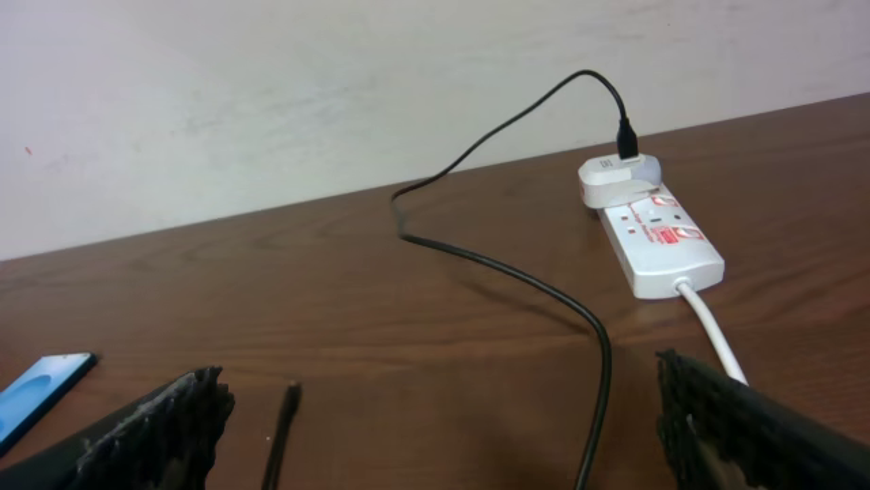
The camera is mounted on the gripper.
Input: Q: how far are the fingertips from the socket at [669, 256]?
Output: 295 mm.
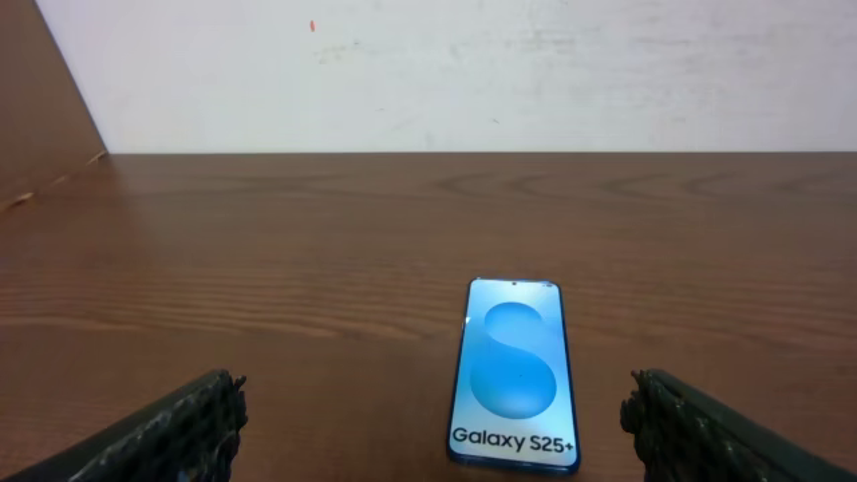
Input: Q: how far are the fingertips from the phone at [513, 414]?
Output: 186 mm.
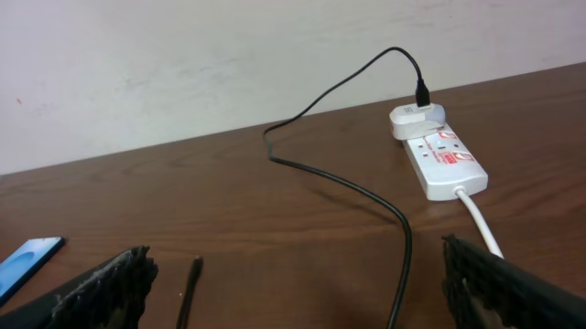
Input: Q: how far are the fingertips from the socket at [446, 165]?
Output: 303 mm.
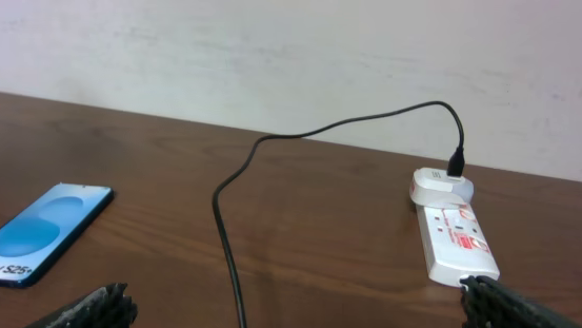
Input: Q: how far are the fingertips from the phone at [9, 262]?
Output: 332 mm.
